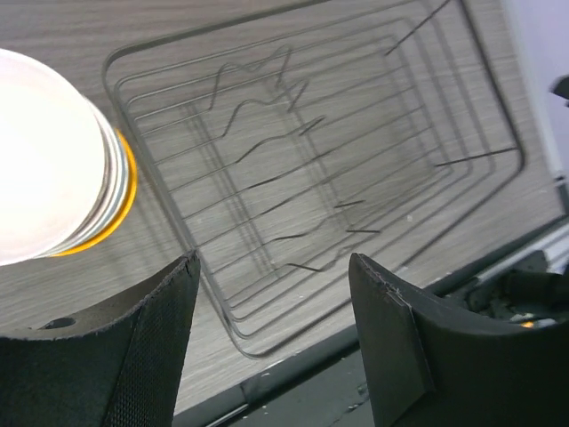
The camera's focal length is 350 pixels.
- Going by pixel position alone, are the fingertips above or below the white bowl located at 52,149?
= below
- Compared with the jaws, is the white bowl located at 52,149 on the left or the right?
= left
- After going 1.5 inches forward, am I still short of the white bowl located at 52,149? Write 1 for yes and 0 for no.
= 1
